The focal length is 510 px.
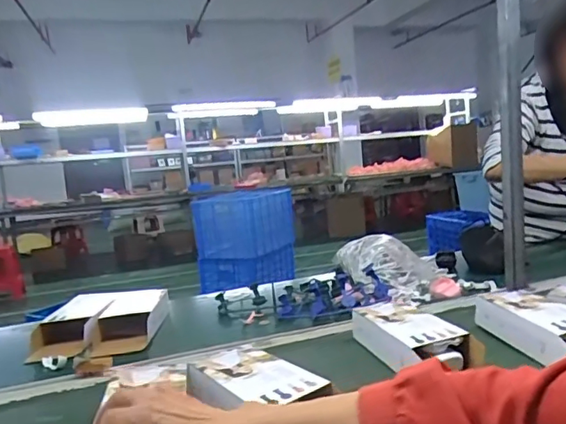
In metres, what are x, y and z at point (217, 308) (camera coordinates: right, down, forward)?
(-0.134, 0.199, 1.047)

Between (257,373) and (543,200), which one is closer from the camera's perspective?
(257,373)

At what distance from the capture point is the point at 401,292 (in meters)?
1.00

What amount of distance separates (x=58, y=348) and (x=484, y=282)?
83.2cm

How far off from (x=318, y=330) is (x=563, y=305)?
39.7 cm

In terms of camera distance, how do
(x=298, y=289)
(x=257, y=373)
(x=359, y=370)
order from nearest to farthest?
(x=257, y=373), (x=359, y=370), (x=298, y=289)

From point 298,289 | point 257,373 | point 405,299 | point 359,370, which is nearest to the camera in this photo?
point 257,373

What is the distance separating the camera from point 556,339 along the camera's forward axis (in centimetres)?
68.1

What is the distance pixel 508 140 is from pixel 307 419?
0.77 metres

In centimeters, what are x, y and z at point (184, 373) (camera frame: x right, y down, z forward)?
(-12.8, 21.1, 66.6)

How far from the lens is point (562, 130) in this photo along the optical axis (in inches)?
53.87

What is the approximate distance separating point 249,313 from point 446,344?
1.431ft

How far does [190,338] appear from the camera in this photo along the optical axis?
907 millimetres

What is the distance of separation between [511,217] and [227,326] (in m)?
0.60

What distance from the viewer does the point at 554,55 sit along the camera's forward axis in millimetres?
1385

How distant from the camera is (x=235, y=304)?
41.55 inches

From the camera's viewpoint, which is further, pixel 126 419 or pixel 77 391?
pixel 77 391

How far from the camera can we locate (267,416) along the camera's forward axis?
1.382ft

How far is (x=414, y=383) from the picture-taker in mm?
382

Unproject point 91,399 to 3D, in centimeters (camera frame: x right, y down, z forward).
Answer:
(-26.5, 26.0, 71.5)

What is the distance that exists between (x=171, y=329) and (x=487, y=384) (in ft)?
2.35

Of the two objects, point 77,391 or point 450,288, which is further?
point 450,288

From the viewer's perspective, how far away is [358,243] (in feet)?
3.89
